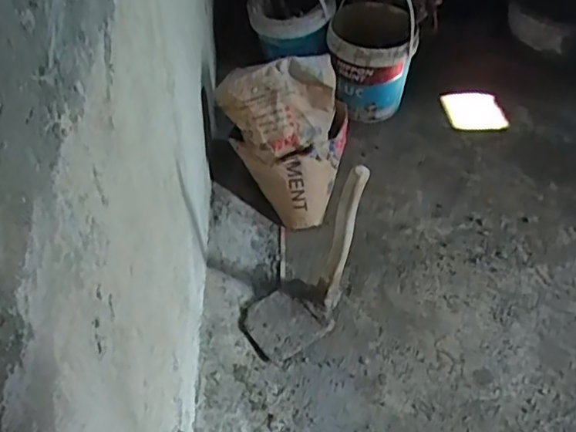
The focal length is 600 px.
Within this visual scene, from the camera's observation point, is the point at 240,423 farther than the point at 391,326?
No

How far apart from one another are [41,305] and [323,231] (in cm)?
133.9

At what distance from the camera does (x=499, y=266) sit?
5.504 feet

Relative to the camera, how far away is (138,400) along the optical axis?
764 millimetres

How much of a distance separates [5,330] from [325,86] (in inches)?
51.32

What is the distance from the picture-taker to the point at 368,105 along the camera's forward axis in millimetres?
2059

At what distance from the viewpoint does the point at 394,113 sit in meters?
2.116

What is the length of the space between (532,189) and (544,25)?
0.754 m

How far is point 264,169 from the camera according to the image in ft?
5.410

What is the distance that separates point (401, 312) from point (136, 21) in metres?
1.064

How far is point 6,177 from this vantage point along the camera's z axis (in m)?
0.379

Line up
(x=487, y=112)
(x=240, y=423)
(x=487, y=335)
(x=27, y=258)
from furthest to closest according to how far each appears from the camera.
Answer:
(x=487, y=112) > (x=487, y=335) > (x=240, y=423) > (x=27, y=258)

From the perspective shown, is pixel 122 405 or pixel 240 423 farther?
pixel 240 423

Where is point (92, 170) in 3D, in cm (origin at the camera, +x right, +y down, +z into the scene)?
(-18.5, -4.3, 57.0)

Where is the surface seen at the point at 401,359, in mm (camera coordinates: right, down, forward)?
(279, 354, 1483)

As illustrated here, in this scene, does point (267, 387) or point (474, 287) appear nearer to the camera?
point (267, 387)

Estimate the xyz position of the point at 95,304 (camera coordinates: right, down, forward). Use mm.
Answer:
(-181, 83, 566)

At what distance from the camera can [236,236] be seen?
167.8 cm

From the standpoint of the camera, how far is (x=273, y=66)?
1.532m

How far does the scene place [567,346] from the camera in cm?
149.0

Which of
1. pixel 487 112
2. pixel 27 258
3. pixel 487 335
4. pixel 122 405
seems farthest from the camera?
pixel 487 112

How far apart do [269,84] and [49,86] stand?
1112mm

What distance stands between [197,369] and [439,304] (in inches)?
25.77
